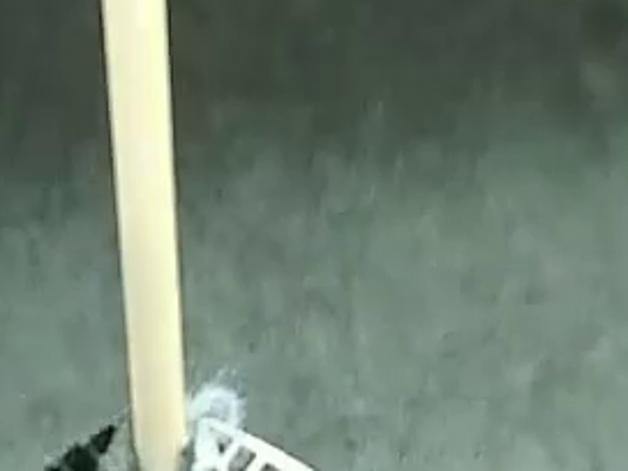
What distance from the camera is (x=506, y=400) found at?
310 mm

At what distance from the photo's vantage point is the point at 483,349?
1.039 ft

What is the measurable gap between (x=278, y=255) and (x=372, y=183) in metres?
0.038

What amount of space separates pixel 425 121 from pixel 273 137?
0.050 m

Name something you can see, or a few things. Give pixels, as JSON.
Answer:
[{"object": "single wooden chopstick", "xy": [130, 79]}]

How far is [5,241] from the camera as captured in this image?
1.137 feet

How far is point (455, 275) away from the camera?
326 millimetres

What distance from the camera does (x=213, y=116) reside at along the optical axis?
35.4cm

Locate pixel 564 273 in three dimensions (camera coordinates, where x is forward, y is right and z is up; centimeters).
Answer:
(32.3, 7.5, -1.2)

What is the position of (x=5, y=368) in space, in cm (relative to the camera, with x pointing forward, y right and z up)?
(33.1, -10.0, -4.3)

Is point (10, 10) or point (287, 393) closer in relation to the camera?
point (287, 393)

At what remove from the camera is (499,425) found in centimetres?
30.8

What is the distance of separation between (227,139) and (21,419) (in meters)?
0.114

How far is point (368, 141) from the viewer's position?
13.56 inches

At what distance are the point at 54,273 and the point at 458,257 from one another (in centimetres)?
13.1

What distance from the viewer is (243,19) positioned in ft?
1.195
